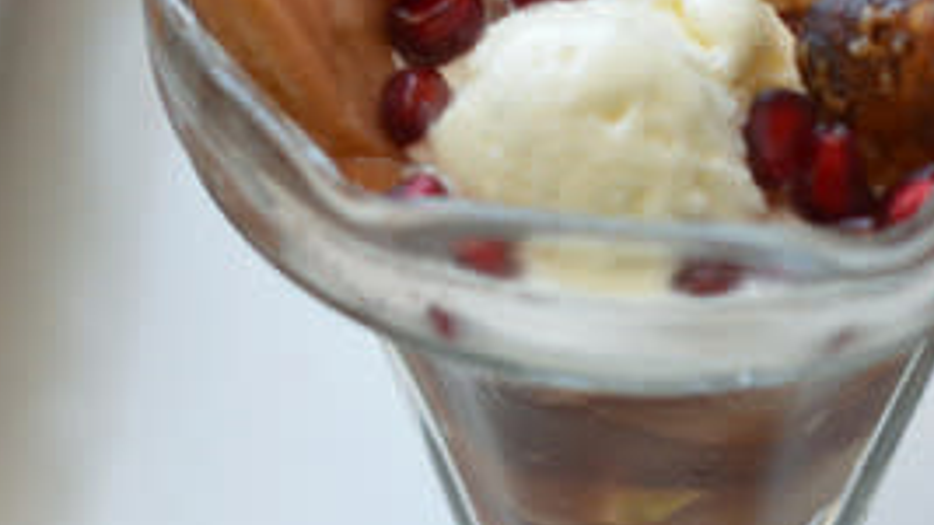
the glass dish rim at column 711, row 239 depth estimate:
35 cm
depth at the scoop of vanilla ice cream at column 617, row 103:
37 cm
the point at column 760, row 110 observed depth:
37 cm
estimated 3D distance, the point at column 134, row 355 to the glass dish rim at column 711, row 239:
19 cm
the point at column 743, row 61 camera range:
37 cm
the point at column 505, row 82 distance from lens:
37 cm
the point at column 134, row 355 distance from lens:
52 cm
